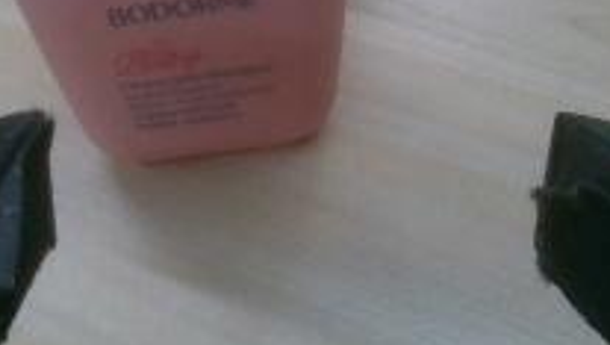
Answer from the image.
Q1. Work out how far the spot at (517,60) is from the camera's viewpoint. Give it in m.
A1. 0.198 metres

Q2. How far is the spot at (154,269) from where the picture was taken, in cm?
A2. 16.2 centimetres

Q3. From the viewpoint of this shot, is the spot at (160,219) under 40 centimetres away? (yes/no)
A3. yes

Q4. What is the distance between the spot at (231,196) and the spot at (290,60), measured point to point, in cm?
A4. 4.7 centimetres

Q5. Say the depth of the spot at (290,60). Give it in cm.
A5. 14.1 centimetres

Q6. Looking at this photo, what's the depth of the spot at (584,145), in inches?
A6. 3.6 inches

